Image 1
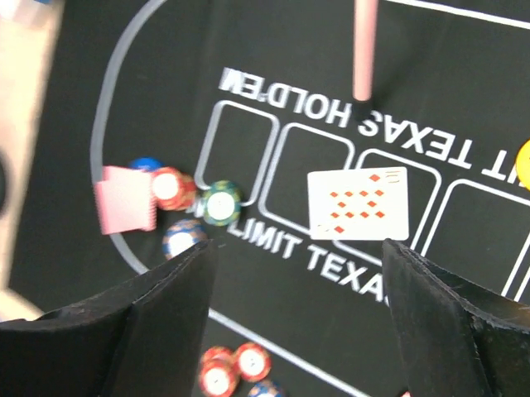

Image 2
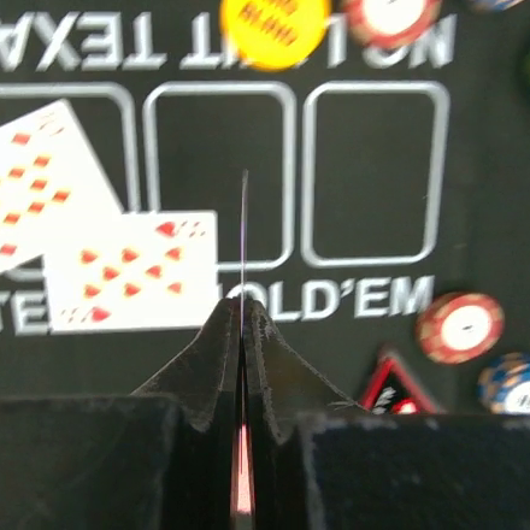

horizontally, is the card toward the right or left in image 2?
left
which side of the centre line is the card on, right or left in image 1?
right
